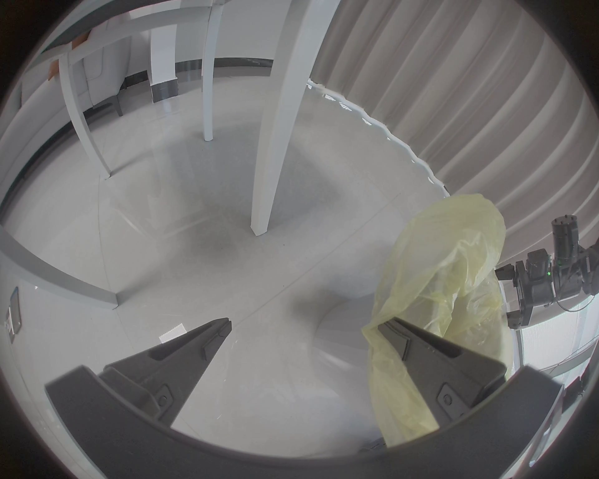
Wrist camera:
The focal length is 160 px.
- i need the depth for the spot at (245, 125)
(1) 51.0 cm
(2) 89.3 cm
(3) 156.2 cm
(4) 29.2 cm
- 1
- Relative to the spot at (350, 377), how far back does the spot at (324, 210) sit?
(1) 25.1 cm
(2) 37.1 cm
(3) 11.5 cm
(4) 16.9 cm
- 4
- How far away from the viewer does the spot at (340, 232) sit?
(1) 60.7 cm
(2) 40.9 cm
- 2
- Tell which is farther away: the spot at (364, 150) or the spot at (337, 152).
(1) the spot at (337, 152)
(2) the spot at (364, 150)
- 2
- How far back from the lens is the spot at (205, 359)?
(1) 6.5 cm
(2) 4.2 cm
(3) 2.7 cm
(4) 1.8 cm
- 1
